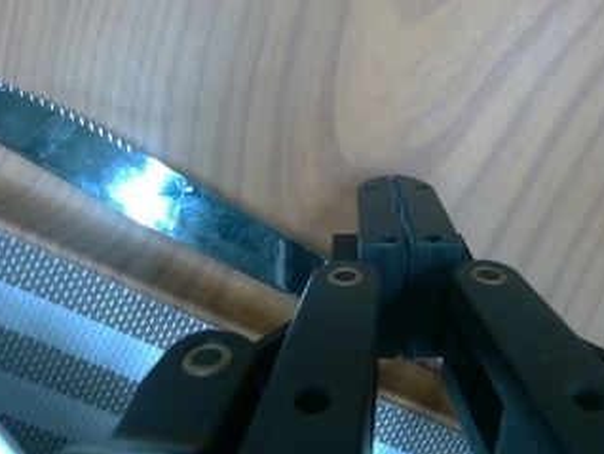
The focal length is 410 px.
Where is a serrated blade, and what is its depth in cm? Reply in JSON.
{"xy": [38, 130], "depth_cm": 9.6}
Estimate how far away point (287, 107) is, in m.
0.102
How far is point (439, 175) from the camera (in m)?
0.107
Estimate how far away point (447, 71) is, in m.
0.104
